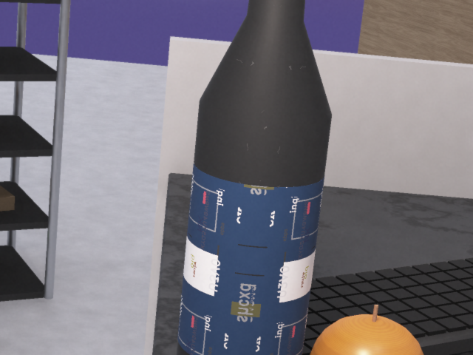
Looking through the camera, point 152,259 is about 121.0 cm away.
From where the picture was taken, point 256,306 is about 65.2 cm away.
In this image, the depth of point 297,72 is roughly 63.1 cm.
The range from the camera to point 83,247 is 281.2 cm.
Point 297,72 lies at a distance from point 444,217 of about 53.3 cm.
